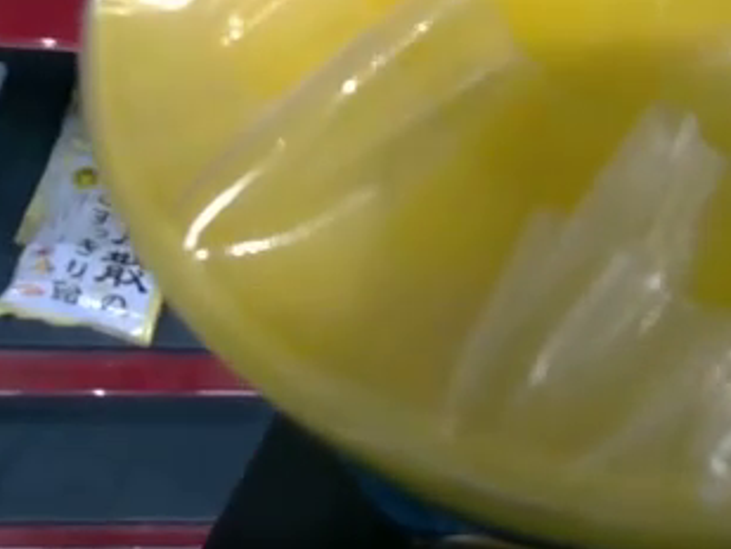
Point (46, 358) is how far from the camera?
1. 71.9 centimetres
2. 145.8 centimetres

1

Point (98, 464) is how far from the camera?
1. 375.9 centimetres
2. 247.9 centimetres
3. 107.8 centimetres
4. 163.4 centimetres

3

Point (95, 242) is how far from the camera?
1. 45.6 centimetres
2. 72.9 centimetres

2

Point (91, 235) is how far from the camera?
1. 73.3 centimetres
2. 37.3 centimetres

1

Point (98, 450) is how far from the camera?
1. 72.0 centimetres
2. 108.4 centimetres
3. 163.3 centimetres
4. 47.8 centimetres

2

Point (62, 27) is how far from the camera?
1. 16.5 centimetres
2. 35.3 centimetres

2

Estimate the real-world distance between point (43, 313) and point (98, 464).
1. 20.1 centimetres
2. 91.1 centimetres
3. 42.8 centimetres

3

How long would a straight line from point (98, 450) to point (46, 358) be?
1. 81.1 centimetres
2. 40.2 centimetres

2

